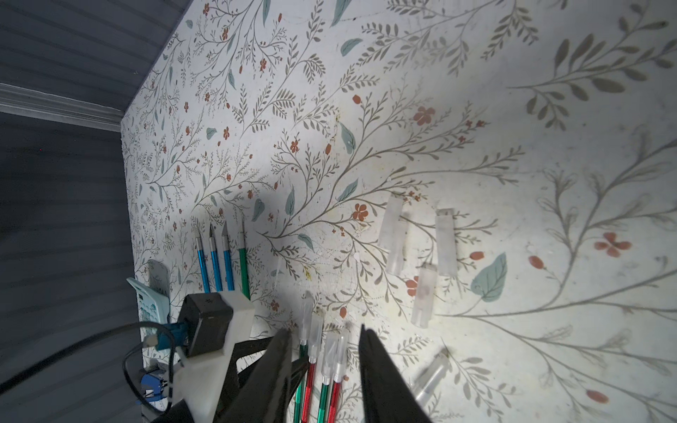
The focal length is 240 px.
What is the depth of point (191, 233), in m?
0.421
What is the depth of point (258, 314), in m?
0.314
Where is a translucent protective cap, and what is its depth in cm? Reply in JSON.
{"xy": [316, 325], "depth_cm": 25.4}
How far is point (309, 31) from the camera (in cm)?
24.8
